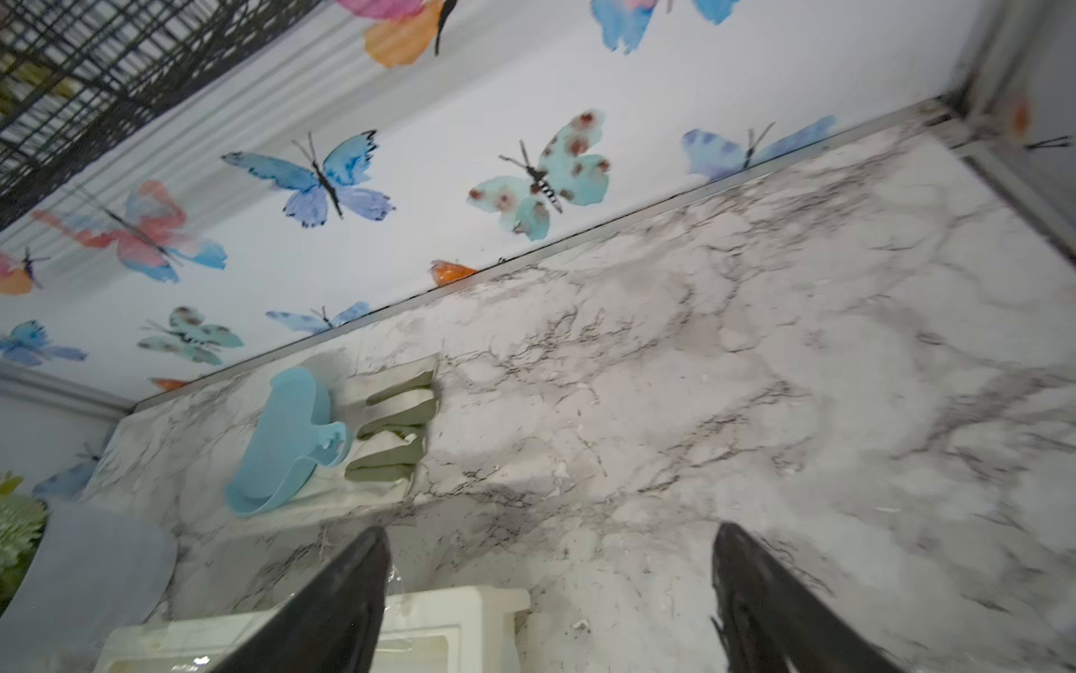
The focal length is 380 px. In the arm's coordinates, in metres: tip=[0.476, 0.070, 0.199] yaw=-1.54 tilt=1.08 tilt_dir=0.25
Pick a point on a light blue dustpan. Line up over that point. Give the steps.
Light blue dustpan: pixel (297, 442)
Going straight down, the gripper lands at: (651, 579)
Error right in the image ≈ -0.363 m
Error up in the image ≈ 0.120 m
Image right, in the arm's axes = (cos(yaw), sin(yaw)) = (cos(-1.54), sin(-1.54)) = (0.031, -1.000)
Image up, in the arm's axes = (-sin(yaw), cos(yaw)) = (1.000, 0.031)
Move = error right × image right + error up × image up = -0.363 × (0.031, -1.000) + 0.120 × (1.000, 0.031) = (0.109, 0.367) m
Goal = tip + move = (0.476, 0.070) + (0.109, 0.367) = (0.585, 0.437) m
Distance to move = √(0.109² + 0.367²) = 0.383 m
Lined up before moving (within 0.02 m)? 0.383 ≥ 0.02, so no
